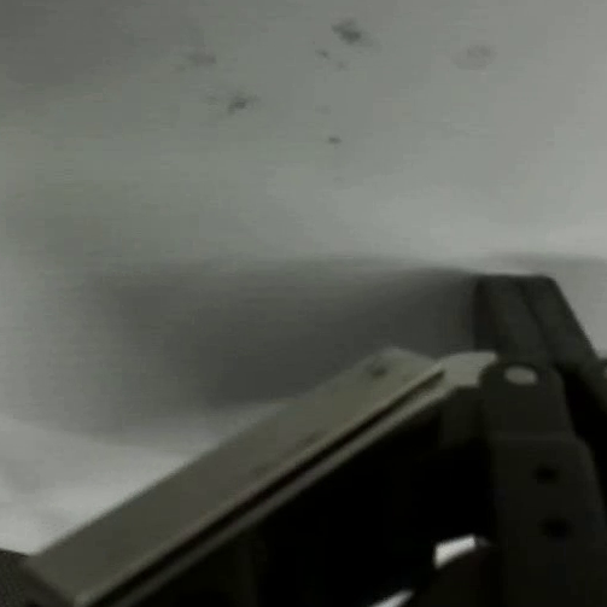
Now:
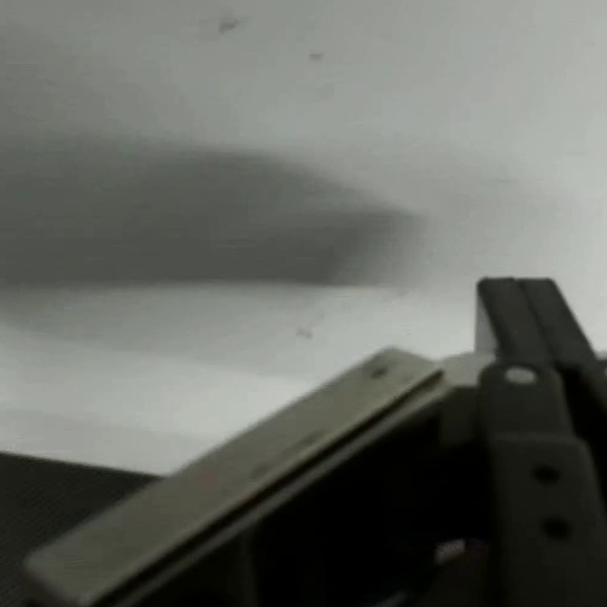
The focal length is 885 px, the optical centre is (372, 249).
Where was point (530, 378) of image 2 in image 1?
on the gripper
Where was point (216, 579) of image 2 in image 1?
on the gripper
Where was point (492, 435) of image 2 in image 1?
on the gripper
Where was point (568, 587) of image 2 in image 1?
on the gripper
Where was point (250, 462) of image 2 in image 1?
on the gripper
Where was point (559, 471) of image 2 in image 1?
on the gripper
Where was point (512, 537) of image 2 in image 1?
on the gripper
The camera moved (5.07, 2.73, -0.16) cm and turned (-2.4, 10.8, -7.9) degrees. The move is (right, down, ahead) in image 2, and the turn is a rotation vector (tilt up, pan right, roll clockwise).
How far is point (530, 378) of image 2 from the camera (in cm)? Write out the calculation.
In image 1: it moves with the camera, so can't triangulate
Depth ≈ 12.9 cm
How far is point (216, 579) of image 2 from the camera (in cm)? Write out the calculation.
In image 1: it moves with the camera, so can't triangulate
Depth ≈ 8.9 cm
